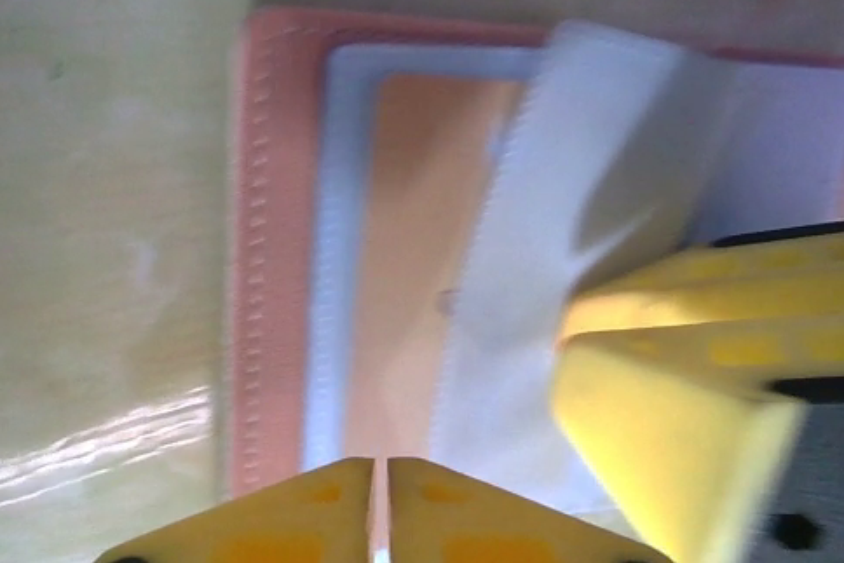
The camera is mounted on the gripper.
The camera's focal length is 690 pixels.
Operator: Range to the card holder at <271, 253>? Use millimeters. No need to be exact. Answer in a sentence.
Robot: In camera coordinates, the card holder at <271, 253> has a depth of 107 mm.
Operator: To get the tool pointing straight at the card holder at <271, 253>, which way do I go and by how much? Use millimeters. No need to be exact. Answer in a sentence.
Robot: You point straight at the card holder at <271, 253> after moving 18 mm left and 17 mm up.
